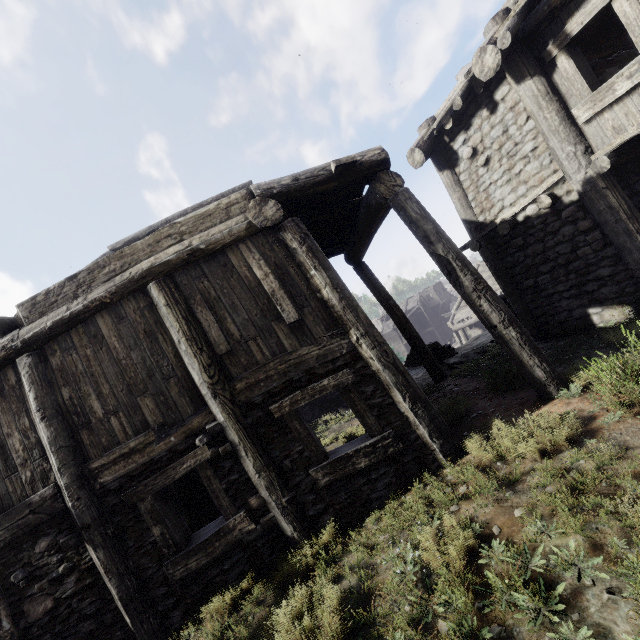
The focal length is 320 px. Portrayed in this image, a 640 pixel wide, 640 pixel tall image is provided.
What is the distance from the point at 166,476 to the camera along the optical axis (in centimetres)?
478

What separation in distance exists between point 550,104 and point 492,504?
278 inches

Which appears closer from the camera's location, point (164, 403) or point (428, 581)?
point (428, 581)

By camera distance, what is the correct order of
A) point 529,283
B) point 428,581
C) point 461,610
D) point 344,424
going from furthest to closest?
point 344,424, point 529,283, point 428,581, point 461,610

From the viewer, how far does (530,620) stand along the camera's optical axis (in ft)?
7.48

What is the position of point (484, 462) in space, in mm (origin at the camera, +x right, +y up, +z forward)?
(2197, -1903, 4273)

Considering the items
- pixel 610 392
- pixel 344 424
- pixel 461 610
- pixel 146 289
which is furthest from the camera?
pixel 344 424

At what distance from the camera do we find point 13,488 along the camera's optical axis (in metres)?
4.83

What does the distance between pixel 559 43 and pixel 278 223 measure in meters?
5.97

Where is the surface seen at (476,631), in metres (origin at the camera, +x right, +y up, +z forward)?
(1.15, -2.28, 2.35)

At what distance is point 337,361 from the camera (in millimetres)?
5109

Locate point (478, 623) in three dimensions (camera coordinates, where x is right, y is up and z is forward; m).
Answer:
(1.24, -2.38, 2.51)

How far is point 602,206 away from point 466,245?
3.18m

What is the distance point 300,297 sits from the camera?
17.3 feet

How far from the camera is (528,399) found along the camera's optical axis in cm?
548

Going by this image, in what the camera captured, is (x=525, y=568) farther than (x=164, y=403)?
No

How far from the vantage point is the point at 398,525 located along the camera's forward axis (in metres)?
4.07

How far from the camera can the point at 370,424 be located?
16.3 feet

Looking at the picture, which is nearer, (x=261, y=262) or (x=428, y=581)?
(x=428, y=581)

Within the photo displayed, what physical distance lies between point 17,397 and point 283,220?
509cm

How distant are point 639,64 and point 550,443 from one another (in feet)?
19.6

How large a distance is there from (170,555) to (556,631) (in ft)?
15.3

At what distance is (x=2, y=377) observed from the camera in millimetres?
5133
